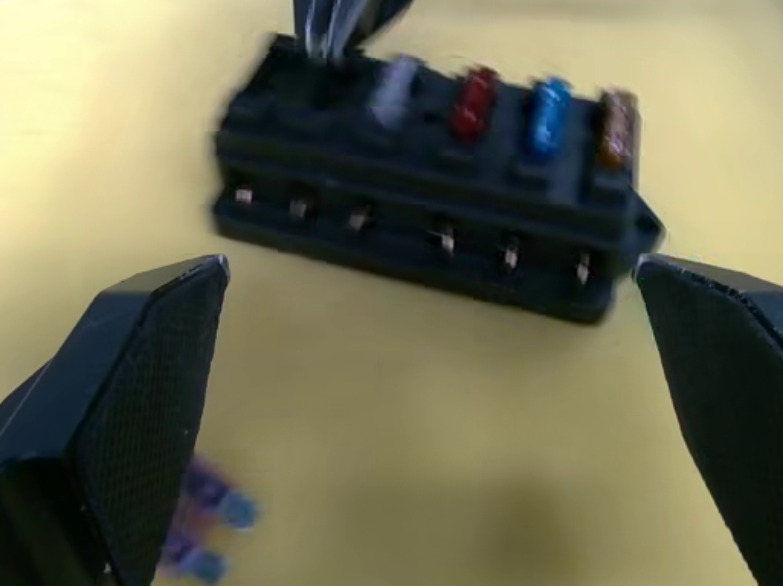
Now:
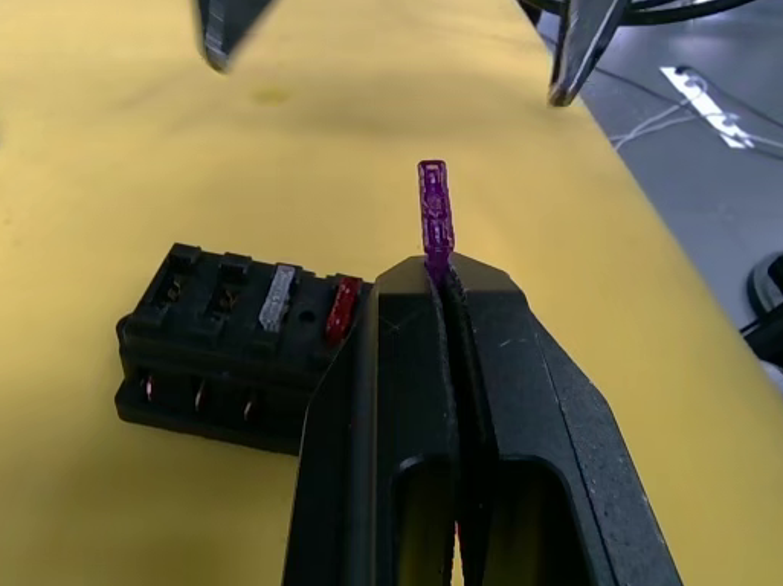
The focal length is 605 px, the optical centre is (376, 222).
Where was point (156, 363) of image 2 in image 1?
[254, 166]
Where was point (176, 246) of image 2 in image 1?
[279, 38]
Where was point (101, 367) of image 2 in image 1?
[196, 182]
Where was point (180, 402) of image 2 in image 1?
[284, 215]
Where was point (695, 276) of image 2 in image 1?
out of view
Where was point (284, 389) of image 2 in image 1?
[405, 199]
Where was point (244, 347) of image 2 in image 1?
[357, 146]
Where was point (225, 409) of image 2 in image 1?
[334, 226]
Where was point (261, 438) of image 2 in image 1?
[376, 259]
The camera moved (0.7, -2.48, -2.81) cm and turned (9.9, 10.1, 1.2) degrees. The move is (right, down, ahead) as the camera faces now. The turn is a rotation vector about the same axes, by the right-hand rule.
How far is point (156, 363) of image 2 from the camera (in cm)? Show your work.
Match in image 1: (254, 166)
Lens distortion: small
With the camera's turn undone = (254, 166) rotated by (-9.9, -10.1, -1.2) degrees = (137, 275)
Parallax in y = 275 - 363 = -88 px
Pixels from centre = 275 - 222 = 53 px
Depth = (focal length × move down - pixels from centre × move ahead) / parallax = (605 × (-2.48) - 53 × (-2.81)) / (-88) = (-1500.4 - (-148.93)) / (-88) = -1351.47 / (-88) = 15.4 cm
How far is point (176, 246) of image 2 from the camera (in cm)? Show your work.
Match in image 1: (279, 38)
Lens distortion: small
With the camera's turn undone = (279, 38) rotated by (-9.9, -10.1, -1.2) degrees = (168, 145)
Parallax in y = 145 - 246 = -101 px
Pixels from centre = 145 - 222 = -77 px
Depth = (focal length × move down - pixels from centre × move ahead) / parallax = (605 × (-2.48) - (-77) × (-2.81)) / (-101) = (-1500.4 - 216.37) / (-101) = -1716.77 / (-101) = 17.0 cm
